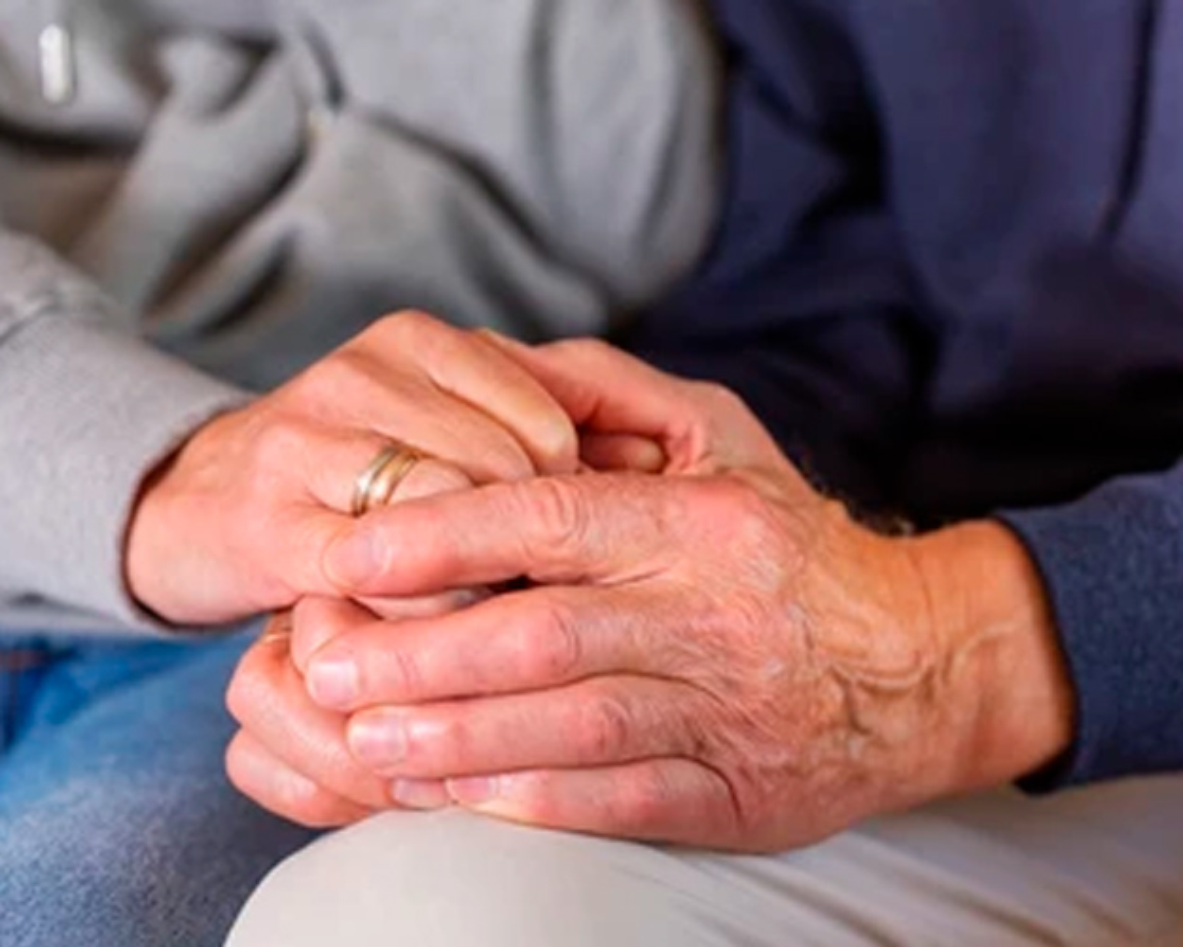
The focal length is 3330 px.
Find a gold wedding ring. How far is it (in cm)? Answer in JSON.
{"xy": [383, 478], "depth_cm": 68.7}
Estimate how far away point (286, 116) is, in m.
0.871
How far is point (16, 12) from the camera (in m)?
0.858
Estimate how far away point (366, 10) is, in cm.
86.0
